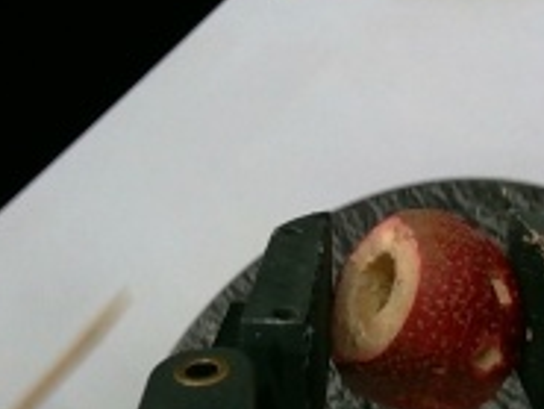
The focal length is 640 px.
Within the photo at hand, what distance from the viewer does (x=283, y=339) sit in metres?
0.072

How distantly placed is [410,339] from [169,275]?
11.10 inches

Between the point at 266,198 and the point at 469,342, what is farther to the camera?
the point at 266,198

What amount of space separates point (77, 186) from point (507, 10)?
0.317 meters

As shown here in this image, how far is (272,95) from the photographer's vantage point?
1.385 feet

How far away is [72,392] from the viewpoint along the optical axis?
32.8cm

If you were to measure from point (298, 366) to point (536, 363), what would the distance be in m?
0.033

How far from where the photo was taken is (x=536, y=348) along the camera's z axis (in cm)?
8.0

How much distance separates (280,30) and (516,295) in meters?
0.423

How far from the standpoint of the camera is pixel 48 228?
46.4cm

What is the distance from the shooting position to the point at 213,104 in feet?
1.515

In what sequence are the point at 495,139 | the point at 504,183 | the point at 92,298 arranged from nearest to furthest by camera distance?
the point at 504,183 < the point at 495,139 < the point at 92,298

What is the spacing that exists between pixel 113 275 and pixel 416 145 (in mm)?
187

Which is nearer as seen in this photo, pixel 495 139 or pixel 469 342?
pixel 469 342

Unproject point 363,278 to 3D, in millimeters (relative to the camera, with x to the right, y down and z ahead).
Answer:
(13, 10, 89)

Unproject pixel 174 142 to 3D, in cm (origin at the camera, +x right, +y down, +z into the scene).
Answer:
(-6.4, -4.2, 45.1)

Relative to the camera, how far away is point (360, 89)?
0.371 metres

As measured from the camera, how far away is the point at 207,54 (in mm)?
526

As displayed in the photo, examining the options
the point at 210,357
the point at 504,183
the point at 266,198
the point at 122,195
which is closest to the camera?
the point at 210,357

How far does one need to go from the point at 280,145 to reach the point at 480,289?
11.81 inches

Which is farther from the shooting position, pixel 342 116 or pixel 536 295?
pixel 342 116

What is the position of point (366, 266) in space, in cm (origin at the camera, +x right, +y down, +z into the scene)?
(1.3, 0.9, 8.9)

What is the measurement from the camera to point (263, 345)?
73 millimetres
